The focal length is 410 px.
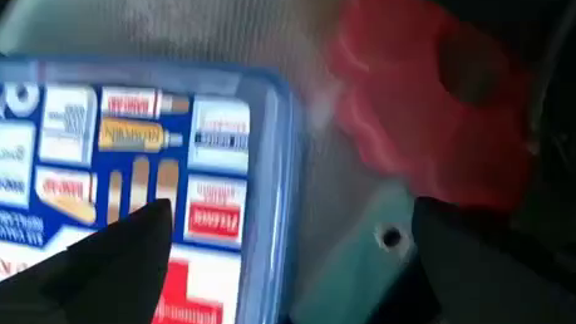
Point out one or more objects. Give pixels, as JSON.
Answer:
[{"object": "first-aid box", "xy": [148, 153]}]

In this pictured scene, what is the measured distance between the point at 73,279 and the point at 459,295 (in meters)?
0.076

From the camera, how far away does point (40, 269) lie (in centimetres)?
6.4

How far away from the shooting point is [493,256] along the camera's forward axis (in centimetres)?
7.9

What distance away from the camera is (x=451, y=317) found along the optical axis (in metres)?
0.093

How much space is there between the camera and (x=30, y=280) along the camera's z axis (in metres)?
0.061

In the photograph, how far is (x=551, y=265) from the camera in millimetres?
72

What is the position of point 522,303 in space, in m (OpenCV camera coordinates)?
(0.040, 0.024, 0.072)

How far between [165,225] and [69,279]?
36 mm

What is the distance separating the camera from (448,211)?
9.8 centimetres

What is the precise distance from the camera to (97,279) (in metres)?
0.065

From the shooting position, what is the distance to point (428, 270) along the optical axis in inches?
4.02

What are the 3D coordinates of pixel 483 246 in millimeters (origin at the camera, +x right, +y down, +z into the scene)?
(37, 16, 81)
